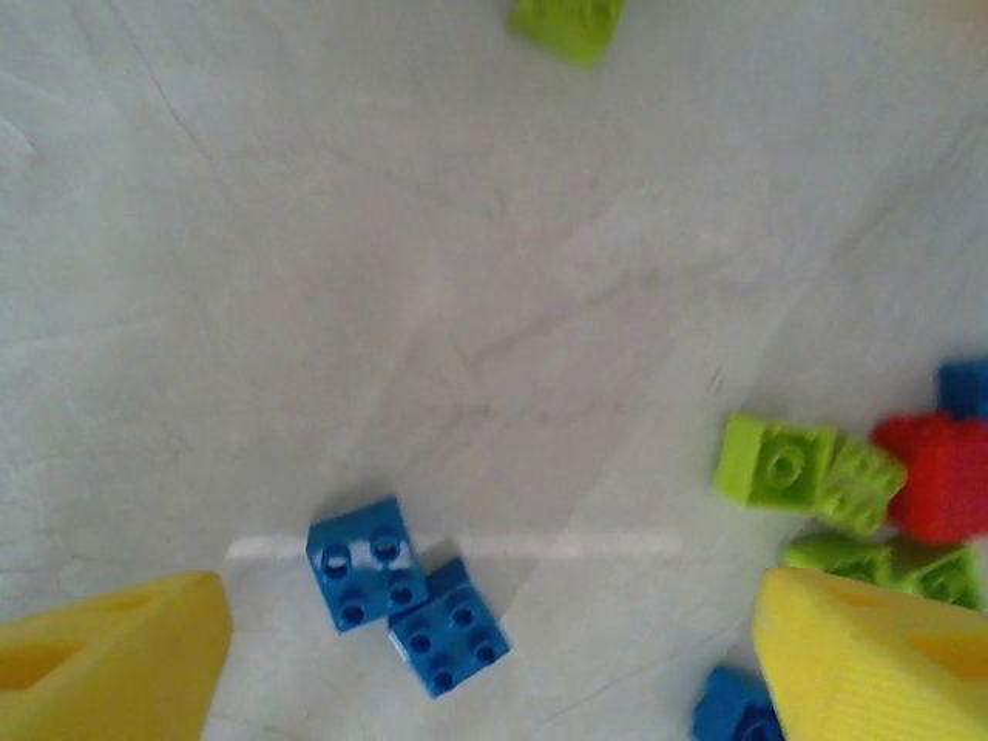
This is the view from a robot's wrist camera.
Query: If a robot misplaced the blue brick near 362,554 onto the small lime brick near 575,30's location, which direction in the image fixes it, right or left?
(1) right
(2) left
Result: 2
Query: If pixel rows were numbered from the bottom of the photo upward, which of the blue brick near 362,554 or the small lime brick near 575,30 would sit on a higher-numbered row?
(1) the small lime brick
(2) the blue brick
Result: 1
Query: If you widened the canvas to add room next to the blue brick near 362,554 on the side away from the small lime brick near 575,30, which edge would you extend, left or right?
(1) right
(2) left
Result: 2
